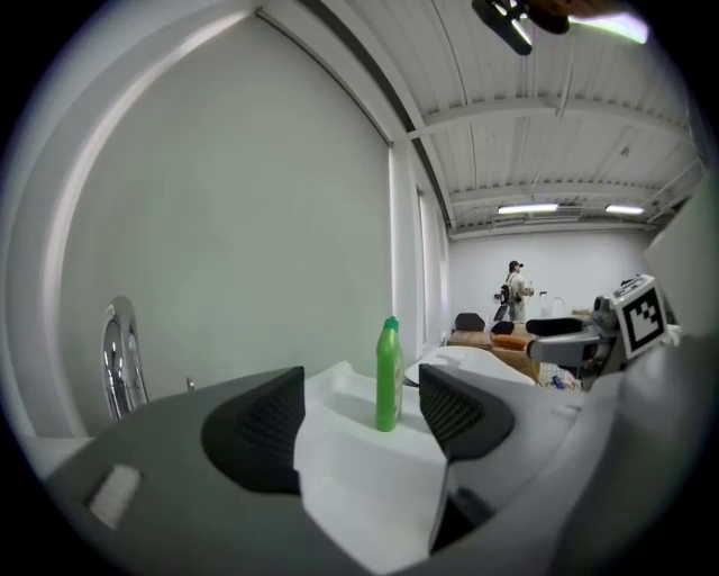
**The green bottle at pixel column 388, row 375 is less than 10 centimeters from camera, true? Yes or no?**
no

**Distance from point column 326, row 312 to point column 247, row 423, in cm?**
62.6 centimeters

**how far point column 273, row 353 from point column 260, row 249
Measure in cm.**
31.1 centimeters

